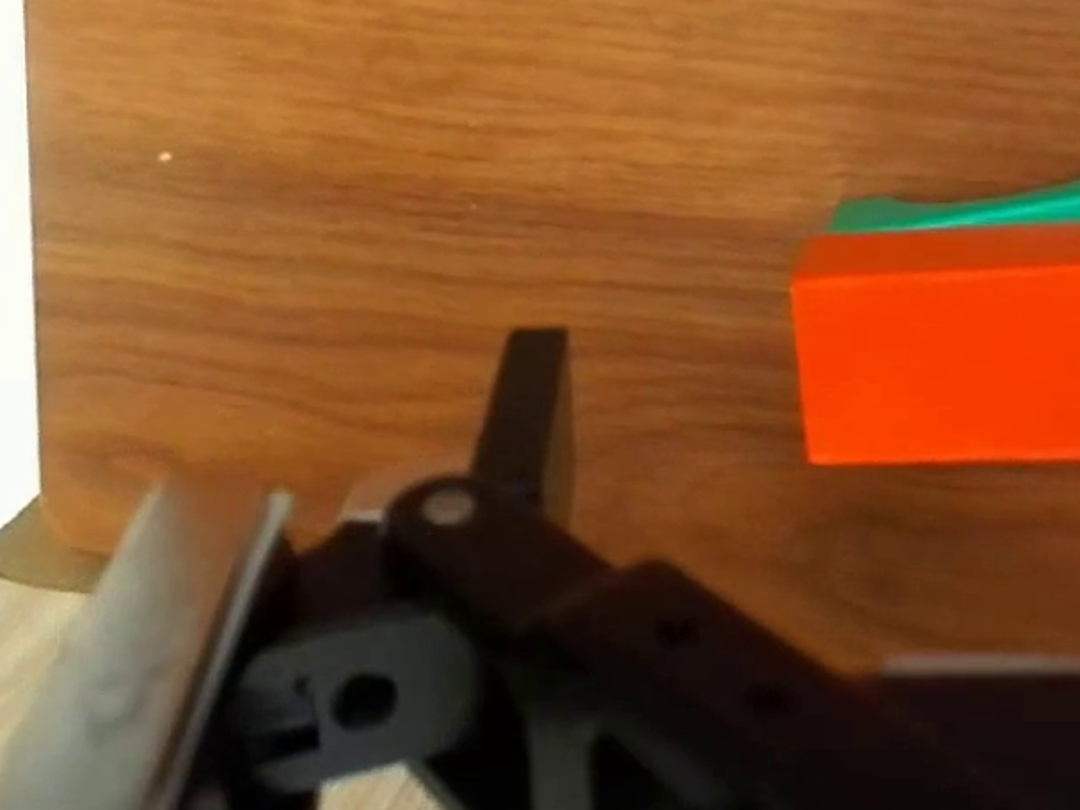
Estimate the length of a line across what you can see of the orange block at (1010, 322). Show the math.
Real span ≈ 3.6 cm
Opposite edges: (1007, 227), (1015, 460)
Span in the image = sqrt((1015 - 1007)^2 + (460 - 227)^2) = 233 px
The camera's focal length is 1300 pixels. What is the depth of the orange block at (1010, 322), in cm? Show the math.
Distance = focal length * real span / span in the image = 1300 * 3.6 / 233 = 20.1 cm
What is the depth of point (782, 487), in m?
0.28
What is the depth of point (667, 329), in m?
0.27
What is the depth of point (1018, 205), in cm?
23.9
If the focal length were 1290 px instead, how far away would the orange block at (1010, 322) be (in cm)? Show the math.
Distance = focal length * real span / span in the image = 1290 * 3.6 / 233 = 19.9 cm
